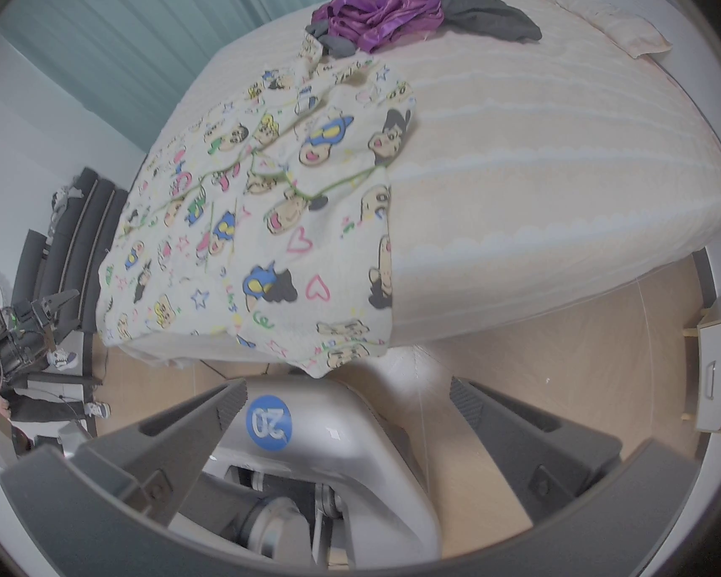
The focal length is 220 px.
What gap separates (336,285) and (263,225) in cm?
9.1

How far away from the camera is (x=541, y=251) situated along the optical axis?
14.6 centimetres

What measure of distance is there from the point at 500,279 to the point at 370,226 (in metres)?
0.12

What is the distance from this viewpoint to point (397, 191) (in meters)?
0.17

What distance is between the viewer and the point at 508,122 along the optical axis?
0.17 m

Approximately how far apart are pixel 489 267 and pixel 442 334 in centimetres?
11.8

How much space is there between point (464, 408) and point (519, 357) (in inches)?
22.19

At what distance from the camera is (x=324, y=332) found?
20.7 centimetres

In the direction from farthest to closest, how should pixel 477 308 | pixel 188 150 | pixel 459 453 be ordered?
pixel 459 453, pixel 188 150, pixel 477 308

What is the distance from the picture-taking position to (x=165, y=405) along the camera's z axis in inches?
26.99

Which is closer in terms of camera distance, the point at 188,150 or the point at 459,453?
the point at 188,150

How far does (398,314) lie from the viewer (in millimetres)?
192

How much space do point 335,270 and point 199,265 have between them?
16.1 centimetres

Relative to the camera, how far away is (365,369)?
22.49 inches

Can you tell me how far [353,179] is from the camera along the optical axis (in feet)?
0.56

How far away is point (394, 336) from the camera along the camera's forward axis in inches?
9.20

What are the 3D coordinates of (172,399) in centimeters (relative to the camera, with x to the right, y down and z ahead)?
(-79.6, 49.7, 68.4)

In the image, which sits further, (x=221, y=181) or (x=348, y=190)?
(x=221, y=181)

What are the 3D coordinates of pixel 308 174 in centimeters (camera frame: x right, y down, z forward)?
(-4.2, -9.4, 16.4)

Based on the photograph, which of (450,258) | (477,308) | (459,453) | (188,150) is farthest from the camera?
(459,453)

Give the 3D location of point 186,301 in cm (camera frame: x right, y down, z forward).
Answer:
(-19.2, 1.7, 19.8)

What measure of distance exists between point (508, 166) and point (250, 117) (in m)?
0.34
